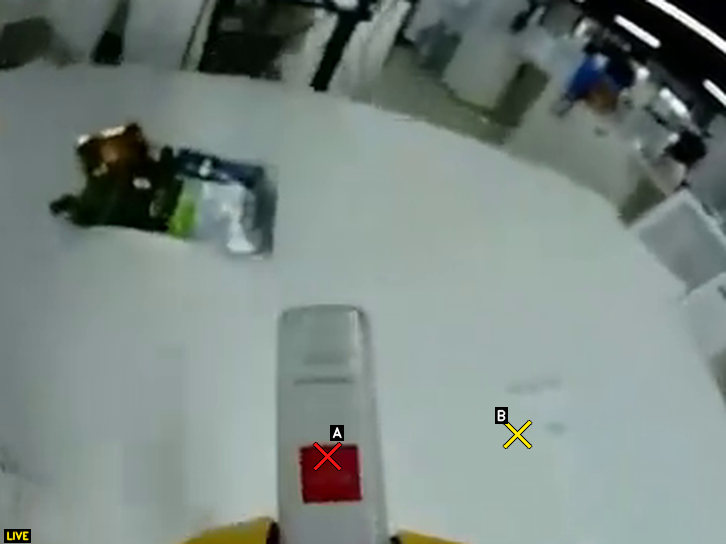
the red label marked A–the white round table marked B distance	25.3 centimeters
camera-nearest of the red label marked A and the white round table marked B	the red label
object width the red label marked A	1.4 centimeters
